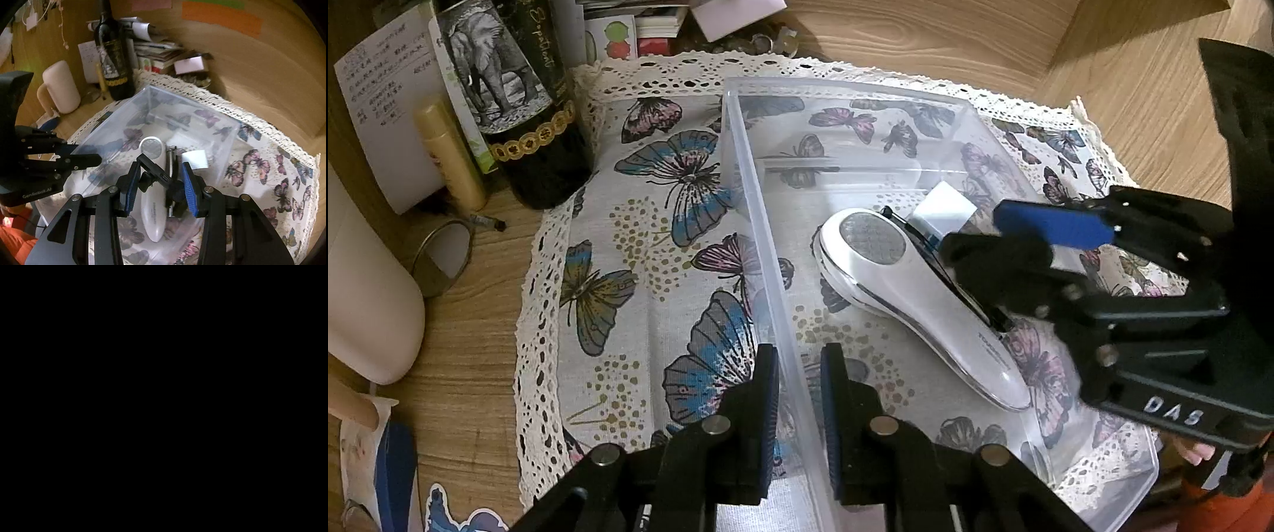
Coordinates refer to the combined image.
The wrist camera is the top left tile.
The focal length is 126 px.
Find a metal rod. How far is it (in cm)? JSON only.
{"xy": [170, 163], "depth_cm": 16.9}
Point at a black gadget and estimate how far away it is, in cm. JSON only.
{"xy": [157, 171], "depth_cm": 11.8}
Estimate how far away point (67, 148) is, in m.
0.126
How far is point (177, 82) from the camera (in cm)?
27.2
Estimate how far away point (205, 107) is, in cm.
16.9
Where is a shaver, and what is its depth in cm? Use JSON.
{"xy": [153, 204], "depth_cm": 13.5}
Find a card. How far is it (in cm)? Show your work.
Position in the image: (195, 159)
Opposite edges: (182, 161), (207, 158)
Span in pixels = √((207 − 182)² + (161 − 158)²) = 25 px
Real span ≈ 3.5 cm
Depth = focal length × real span / span in pixels = 126 × 3.5 / 25 = 17.6 cm
